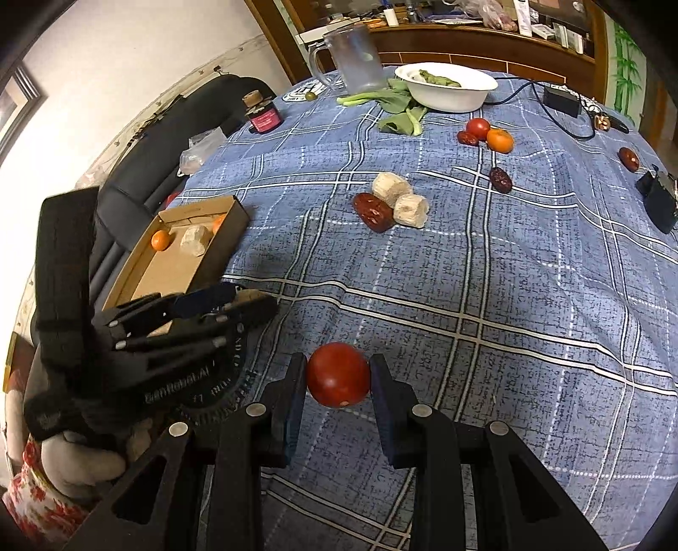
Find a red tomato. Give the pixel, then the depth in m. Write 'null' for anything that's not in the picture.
(x=337, y=374), 0.108 m
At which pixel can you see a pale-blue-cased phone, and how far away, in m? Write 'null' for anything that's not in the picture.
null
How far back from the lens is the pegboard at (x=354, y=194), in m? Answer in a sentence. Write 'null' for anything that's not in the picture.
null
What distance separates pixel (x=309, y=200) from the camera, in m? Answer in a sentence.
Pixel (x=309, y=200) sits 0.279 m from the camera.
